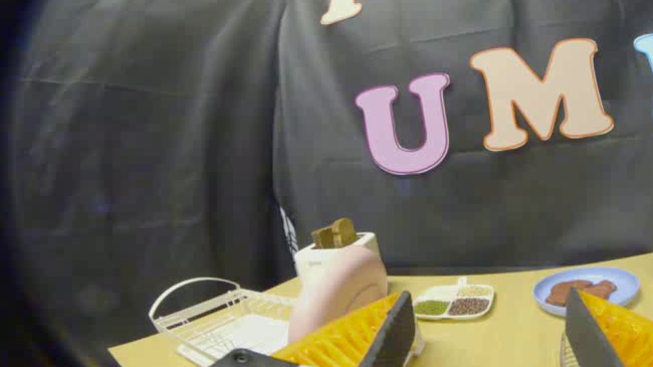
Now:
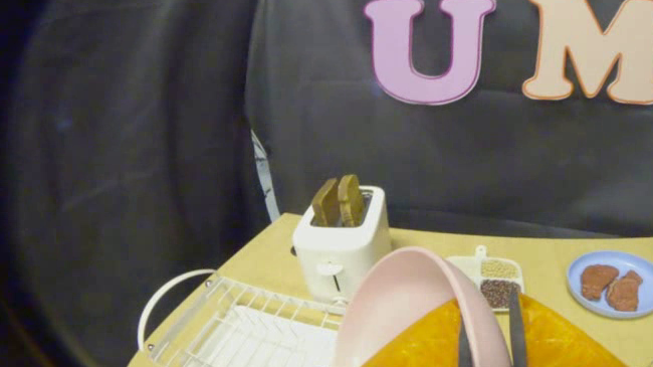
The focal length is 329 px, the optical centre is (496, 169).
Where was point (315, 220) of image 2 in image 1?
[314, 247]
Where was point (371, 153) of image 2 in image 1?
[376, 221]
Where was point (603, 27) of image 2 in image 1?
[540, 76]
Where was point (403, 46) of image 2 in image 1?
[388, 127]
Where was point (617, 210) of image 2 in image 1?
[603, 238]
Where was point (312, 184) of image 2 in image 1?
hidden
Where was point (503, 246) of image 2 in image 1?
[486, 278]
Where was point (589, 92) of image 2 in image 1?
[543, 135]
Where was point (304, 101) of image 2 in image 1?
[319, 178]
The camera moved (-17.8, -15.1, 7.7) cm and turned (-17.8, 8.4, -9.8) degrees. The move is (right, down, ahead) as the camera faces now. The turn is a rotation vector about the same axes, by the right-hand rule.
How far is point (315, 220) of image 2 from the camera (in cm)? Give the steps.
Match in image 1: (314, 247)
Lens distortion: too large to triangulate
Depth by eye ≈ 45.6 cm
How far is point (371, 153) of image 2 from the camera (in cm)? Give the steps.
Match in image 1: (376, 221)
Lens distortion: too large to triangulate
Depth by eye ≈ 81.3 cm
